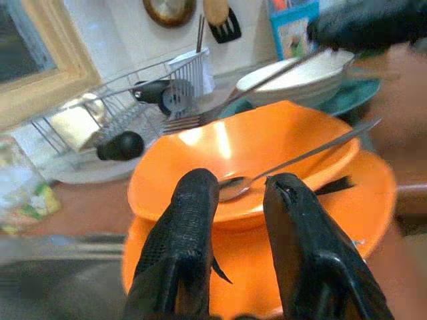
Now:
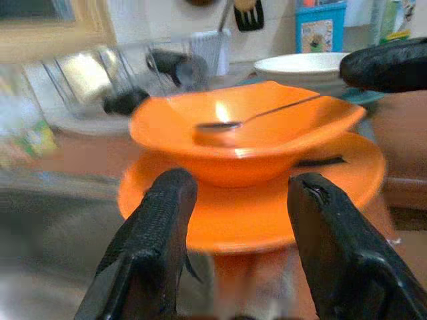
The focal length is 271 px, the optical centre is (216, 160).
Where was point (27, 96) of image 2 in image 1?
[22, 161]
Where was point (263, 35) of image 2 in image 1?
[242, 42]
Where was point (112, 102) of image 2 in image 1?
[105, 148]
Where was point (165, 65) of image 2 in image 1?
[151, 96]
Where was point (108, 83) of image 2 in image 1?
[98, 128]
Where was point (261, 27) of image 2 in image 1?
[239, 36]
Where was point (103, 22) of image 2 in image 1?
[83, 63]
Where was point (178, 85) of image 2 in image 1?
[167, 114]
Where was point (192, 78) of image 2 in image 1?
[180, 105]
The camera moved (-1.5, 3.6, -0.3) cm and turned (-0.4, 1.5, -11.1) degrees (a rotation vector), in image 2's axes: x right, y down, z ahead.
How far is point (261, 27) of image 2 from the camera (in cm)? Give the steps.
In image 1: (239, 36)
Lens distortion: small
Corrected for the turn = (239, 36) rotated by (0.4, -1.5, 11.1) degrees = (256, 40)
Disparity in y = 40 - 27 = 13 px
Pixels from centre = 40 - 160 = -120 px
Depth = (focal length * move down - pixels from centre * move ahead) / disparity = (271 * 3.6 - (-120) * (-0.3)) / 13 = (975.6 - 36) / 13 = 939.6 / 13 = 72.3 cm
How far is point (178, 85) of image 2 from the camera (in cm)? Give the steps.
In image 1: (167, 114)
Lens distortion: small
Corrected for the turn = (167, 114) rotated by (0.4, -1.5, 11.1) degrees = (170, 103)
Disparity in y = 103 - 85 = 18 px
Pixels from centre = 103 - 160 = -57 px
Depth = (focal length * move down - pixels from centre * move ahead) / disparity = (271 * 3.6 - (-57) * (-0.3)) / 18 = (975.6 - 17.1) / 18 = 958.5 / 18 = 53.2 cm
